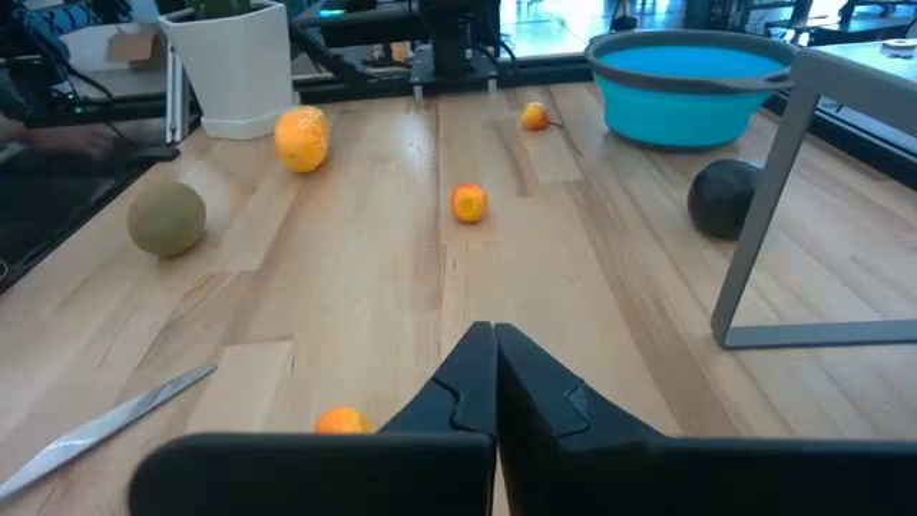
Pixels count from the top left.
Q1. What about the bowl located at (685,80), within 300mm of the jaw tips? (yes/no)
A1. No

Q2. How far do the arm's fingertips sit from the light-blue-handled knife?
A2. Around 246mm, I'd say.

Q3. From the jaws, how far left or right is the black ball located at (721,192)?
A3. 176mm right or so.

Q4. How far forward, along the gripper's axis, is the black ball located at (721,192) from the tips of the jaws?
A4. I'd say 224mm.

